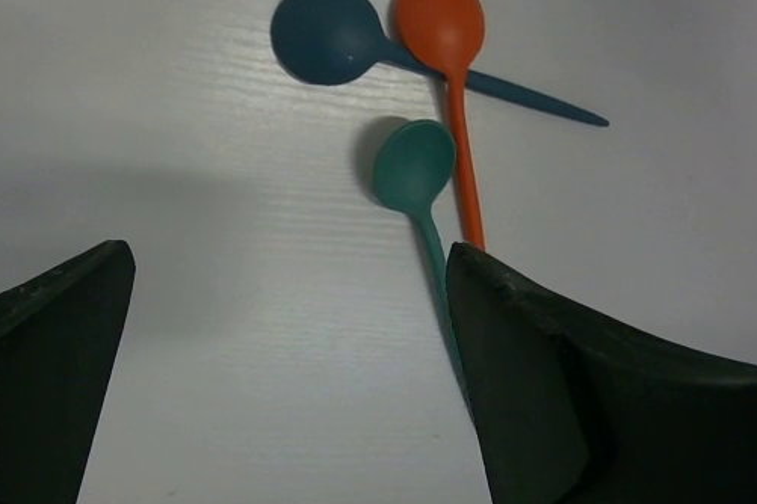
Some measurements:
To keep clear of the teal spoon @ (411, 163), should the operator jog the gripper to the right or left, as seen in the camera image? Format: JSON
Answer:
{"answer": "left"}
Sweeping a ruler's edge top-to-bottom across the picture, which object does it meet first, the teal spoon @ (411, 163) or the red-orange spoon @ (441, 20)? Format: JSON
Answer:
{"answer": "the red-orange spoon"}
